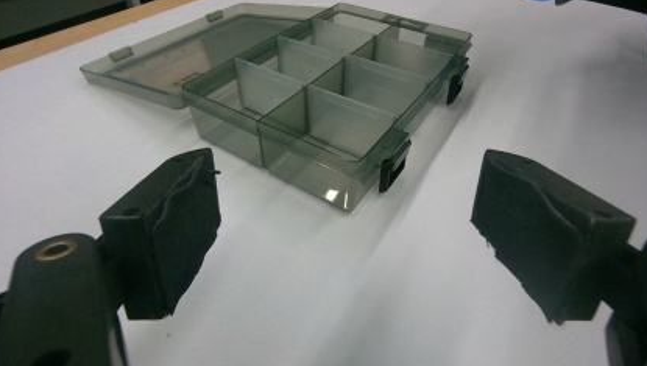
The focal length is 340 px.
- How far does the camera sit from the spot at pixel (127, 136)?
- About 0.239 metres
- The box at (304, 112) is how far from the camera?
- About 0.225 metres
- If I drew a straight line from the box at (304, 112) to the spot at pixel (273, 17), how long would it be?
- About 0.237 metres
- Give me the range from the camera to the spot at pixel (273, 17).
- About 0.401 metres
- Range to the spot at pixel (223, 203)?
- About 0.198 metres
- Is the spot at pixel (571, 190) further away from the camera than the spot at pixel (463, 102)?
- Nope
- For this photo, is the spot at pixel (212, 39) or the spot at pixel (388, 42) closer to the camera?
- The spot at pixel (388, 42)
